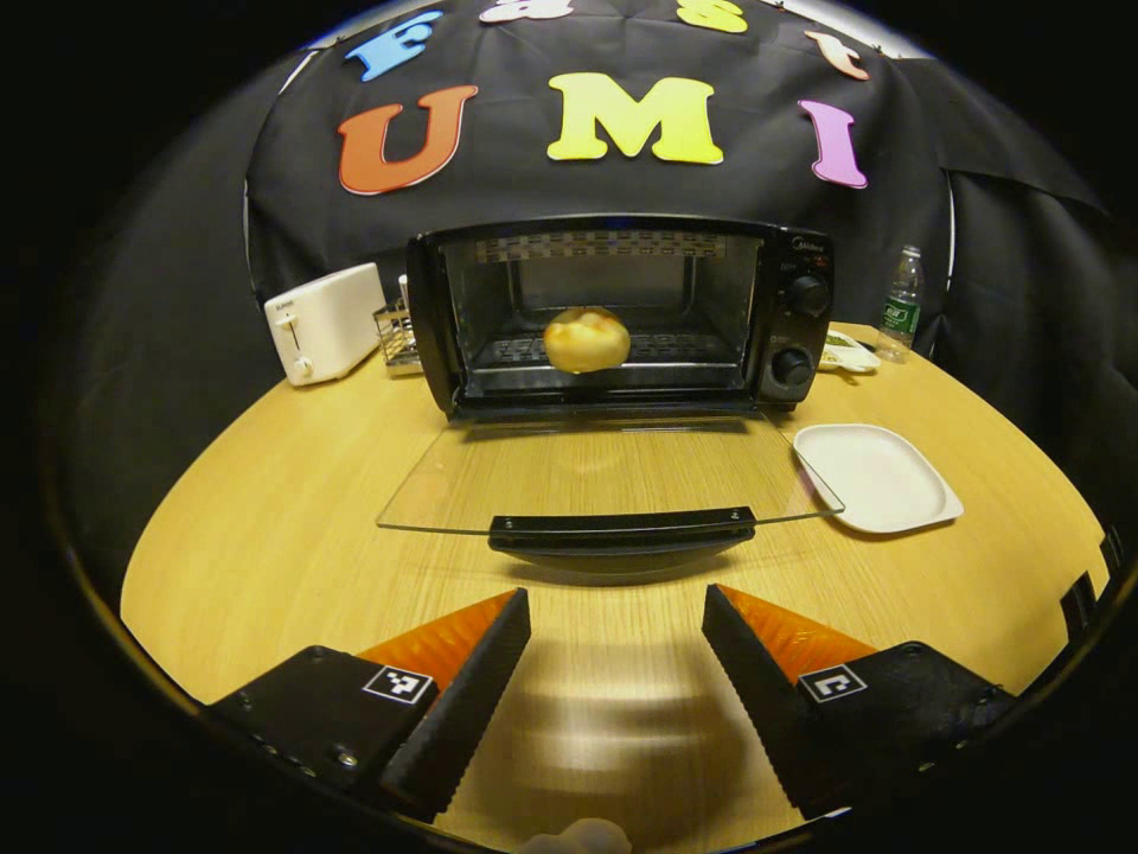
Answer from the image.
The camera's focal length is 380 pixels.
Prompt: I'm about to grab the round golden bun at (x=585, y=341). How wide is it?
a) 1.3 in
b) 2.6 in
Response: b)

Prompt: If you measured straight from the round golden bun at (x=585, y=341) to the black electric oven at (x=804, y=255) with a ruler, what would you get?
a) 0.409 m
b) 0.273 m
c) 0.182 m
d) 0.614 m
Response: c)

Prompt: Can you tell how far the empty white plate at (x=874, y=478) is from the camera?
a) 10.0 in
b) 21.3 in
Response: a)

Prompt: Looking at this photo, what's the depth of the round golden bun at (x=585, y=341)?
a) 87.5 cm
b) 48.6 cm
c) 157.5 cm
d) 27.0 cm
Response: d)

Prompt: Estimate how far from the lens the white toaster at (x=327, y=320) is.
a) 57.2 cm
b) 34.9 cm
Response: b)

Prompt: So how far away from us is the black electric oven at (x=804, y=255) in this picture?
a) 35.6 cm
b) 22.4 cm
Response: b)

